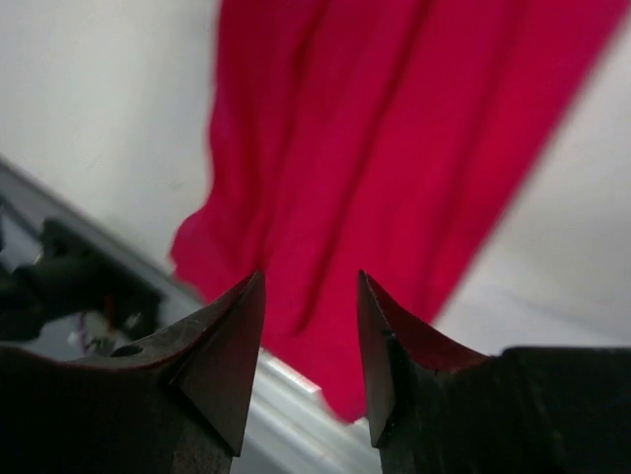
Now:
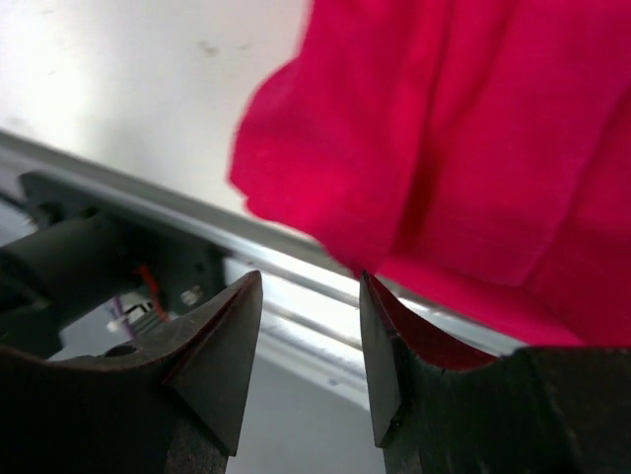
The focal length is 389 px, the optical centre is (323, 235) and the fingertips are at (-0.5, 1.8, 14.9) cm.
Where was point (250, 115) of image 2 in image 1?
[182, 228]
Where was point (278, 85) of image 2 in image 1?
[195, 221]
